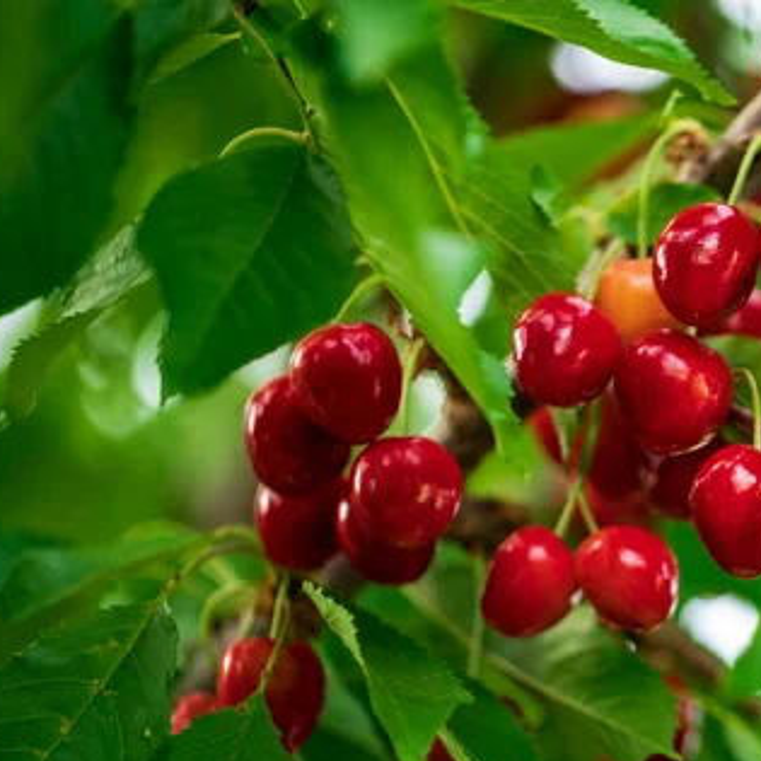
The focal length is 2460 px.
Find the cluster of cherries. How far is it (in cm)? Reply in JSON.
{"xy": [680, 407], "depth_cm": 40.4}
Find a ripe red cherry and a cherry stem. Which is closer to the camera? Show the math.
Ripe red cherry: at (747, 508), depth: about 38.7 cm
Cherry stem: at (653, 167), depth: about 47.4 cm
Compare the depths: 38.7 < 47.4
Closer: ripe red cherry
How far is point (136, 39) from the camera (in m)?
0.360
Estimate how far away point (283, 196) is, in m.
0.380
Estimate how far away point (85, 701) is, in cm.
41.0
